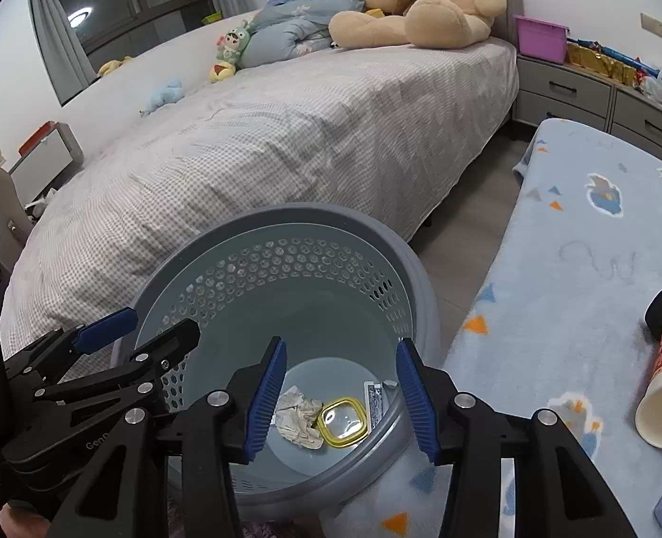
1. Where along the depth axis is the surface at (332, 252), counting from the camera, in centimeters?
28.3 centimeters.
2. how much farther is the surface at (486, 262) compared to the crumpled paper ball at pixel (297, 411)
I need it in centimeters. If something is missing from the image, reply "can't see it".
33.8 centimeters.
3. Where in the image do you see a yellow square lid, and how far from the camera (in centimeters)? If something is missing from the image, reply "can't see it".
(344, 428), 34.6 centimeters
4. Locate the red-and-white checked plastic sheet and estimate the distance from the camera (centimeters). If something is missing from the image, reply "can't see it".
can't see it
